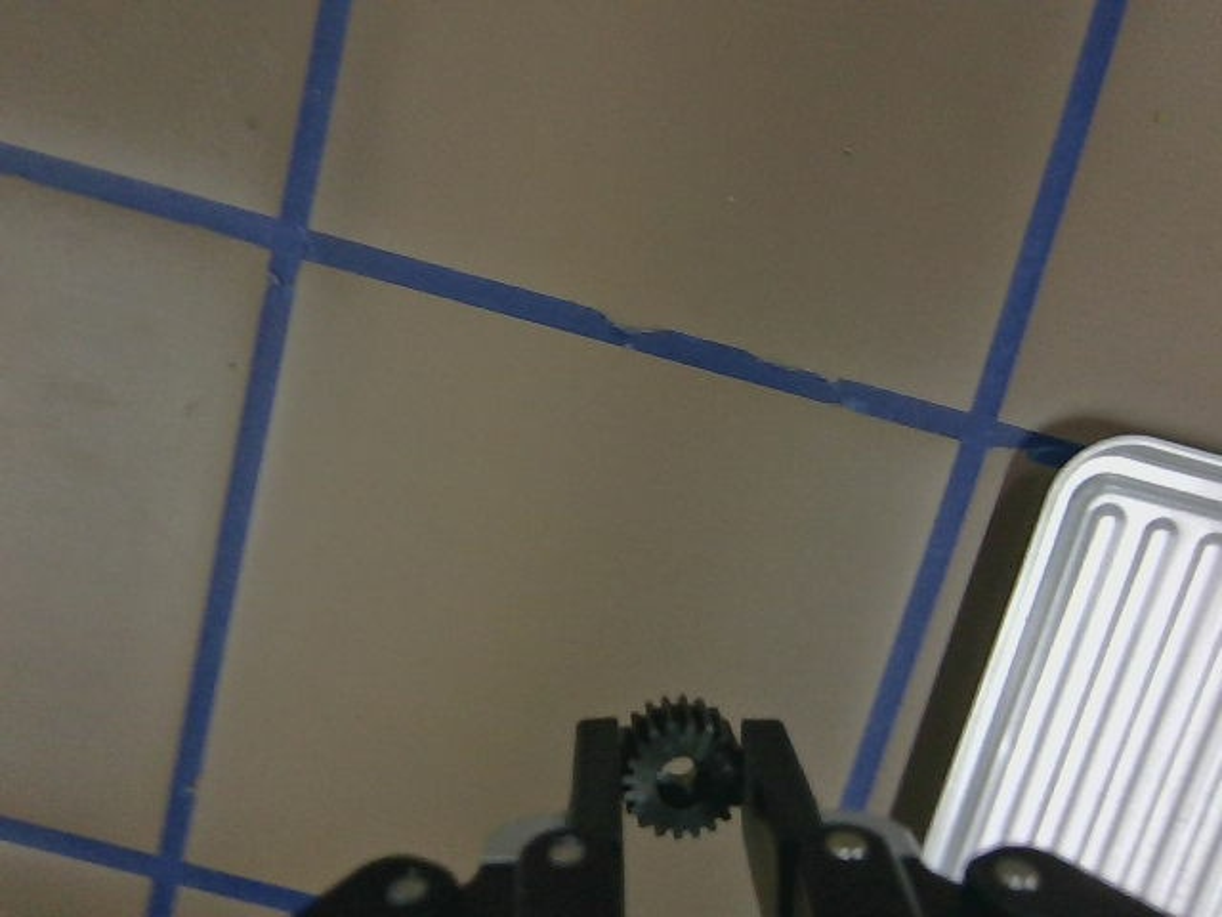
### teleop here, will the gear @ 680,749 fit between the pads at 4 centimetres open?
Yes.

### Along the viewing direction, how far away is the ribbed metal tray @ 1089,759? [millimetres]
330 millimetres.

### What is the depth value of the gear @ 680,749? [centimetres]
14.3 centimetres.

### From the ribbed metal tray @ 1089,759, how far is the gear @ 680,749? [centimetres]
25.9 centimetres.

